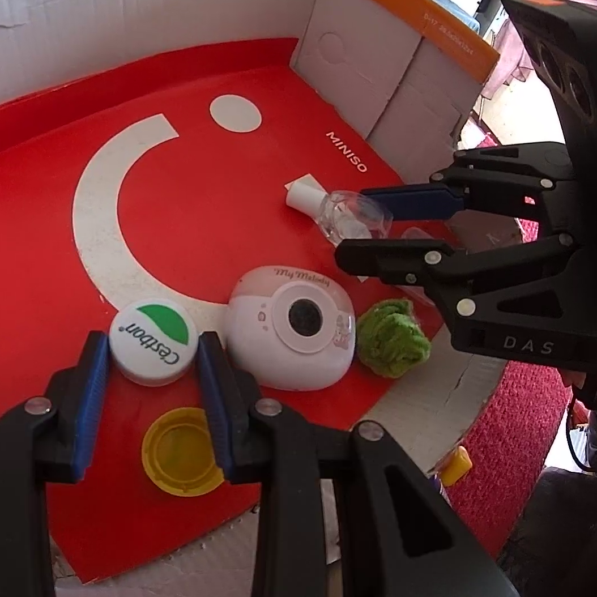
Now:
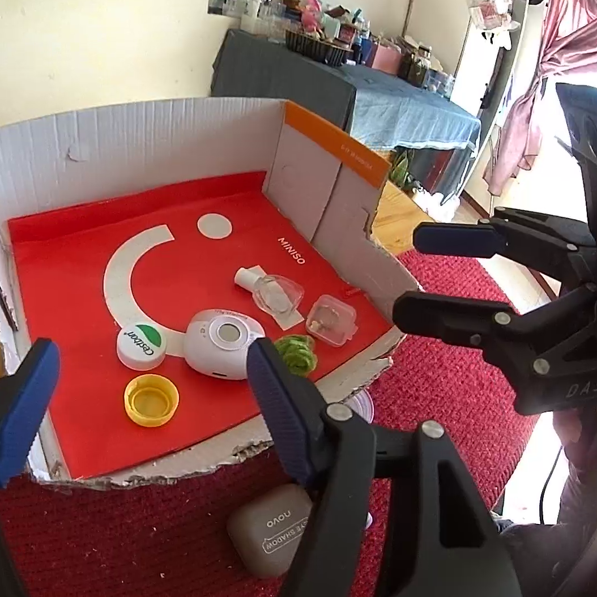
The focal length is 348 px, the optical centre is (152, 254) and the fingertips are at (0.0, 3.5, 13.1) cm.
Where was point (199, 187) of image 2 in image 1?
[207, 57]
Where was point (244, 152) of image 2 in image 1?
[271, 8]
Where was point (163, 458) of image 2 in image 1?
[217, 538]
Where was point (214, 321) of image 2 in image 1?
[277, 296]
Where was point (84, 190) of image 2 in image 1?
[25, 71]
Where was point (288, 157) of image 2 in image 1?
[330, 21]
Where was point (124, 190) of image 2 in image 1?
[93, 64]
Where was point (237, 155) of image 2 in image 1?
[262, 12]
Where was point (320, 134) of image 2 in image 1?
out of view
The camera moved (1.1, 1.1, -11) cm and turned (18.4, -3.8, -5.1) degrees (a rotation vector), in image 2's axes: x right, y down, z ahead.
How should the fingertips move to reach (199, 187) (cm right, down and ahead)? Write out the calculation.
Match in image 1: (207, 57)
Lens distortion: too large to triangulate
Depth by eye ≈ 32.3 cm
Right of the camera = (x − centre x) × depth / focal length = (199 − 152) × 32.3 / 348 = 4.4 cm
Down from the camera = (y − centre y) × depth / focal length = (187 − 254) × 32.3 / 348 = -6.2 cm
Offset = (right, down, depth) − fingertips = (4.4, -6.2, 32.3) − (0.0, 3.5, 13.1) = (4.4, -9.7, 19.2) cm
Between the fingers? no
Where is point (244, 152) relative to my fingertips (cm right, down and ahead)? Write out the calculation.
Match in image 1: (271, 8)
Lens distortion: too large to triangulate
Depth by eye ≈ 31.5 cm
Right of the camera ≈ 8.8 cm
Down from the camera ≈ -9.8 cm
Offset = (right, down, depth) − fingertips = (8.8, -9.8, 31.5) − (0.0, 3.5, 13.1) = (8.8, -13.3, 18.4) cm
Between the fingers? no
